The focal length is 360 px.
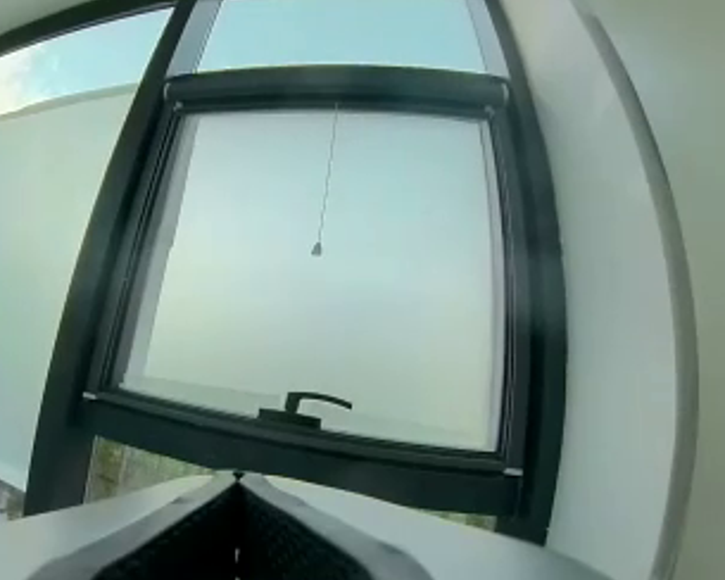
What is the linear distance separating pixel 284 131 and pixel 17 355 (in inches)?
35.83

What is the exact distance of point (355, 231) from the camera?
78.5 centimetres

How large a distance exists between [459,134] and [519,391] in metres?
0.605

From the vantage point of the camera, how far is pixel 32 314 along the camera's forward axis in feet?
2.116

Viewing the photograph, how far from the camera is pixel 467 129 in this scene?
2.936ft

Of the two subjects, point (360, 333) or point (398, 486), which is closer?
point (398, 486)

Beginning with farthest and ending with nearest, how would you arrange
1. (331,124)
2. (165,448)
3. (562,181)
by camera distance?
1. (331,124)
2. (562,181)
3. (165,448)

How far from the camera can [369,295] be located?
0.746m

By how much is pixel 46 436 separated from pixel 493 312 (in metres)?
0.941

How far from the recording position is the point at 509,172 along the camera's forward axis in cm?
76.5

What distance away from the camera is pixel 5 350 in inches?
24.14

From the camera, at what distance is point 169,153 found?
0.764 metres

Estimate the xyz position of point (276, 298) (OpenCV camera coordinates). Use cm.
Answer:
(-17.3, 1.7, 72.5)

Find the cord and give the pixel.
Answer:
[317, 253]

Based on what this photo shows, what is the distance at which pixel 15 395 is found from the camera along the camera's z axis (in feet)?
1.931

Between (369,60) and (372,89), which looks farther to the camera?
(369,60)

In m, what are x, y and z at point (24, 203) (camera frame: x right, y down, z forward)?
(-0.962, -0.275, 0.726)

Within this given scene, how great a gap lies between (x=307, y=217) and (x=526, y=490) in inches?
26.62
